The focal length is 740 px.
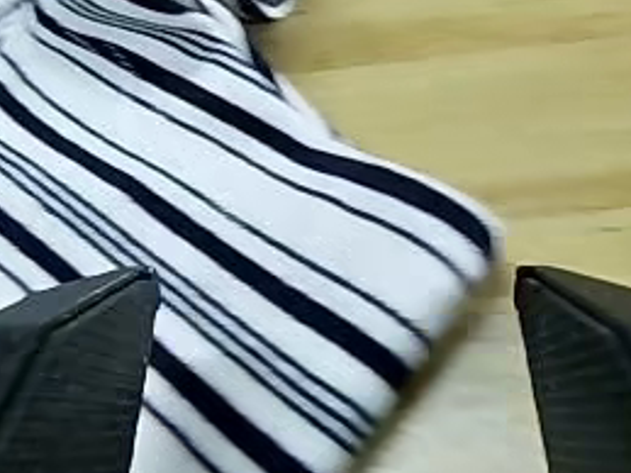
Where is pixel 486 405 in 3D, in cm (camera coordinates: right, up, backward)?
(2.6, -2.6, -11.3)

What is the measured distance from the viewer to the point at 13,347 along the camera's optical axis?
0.232 feet

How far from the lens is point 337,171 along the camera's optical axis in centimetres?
12.8

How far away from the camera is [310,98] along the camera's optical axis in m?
0.150

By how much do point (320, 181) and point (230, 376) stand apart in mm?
36

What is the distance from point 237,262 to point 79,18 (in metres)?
0.066

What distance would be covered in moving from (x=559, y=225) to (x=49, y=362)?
0.084 meters

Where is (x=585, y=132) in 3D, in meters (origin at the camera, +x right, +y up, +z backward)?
(0.048, 0.018, -0.129)

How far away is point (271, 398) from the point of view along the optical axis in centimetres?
11.4

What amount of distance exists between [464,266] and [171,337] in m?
0.049

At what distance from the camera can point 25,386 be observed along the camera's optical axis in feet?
0.219

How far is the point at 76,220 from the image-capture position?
0.139 m

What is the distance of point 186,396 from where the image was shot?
0.118 m

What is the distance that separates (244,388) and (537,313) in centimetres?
4.8

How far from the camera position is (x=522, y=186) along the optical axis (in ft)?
0.416

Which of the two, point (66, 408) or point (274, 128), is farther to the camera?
point (274, 128)

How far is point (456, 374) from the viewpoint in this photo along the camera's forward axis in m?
0.116

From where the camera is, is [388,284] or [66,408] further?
[388,284]

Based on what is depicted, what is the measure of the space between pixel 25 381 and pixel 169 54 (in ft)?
0.308

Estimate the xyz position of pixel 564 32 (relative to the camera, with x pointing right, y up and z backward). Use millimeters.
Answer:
(48, 39, -141)
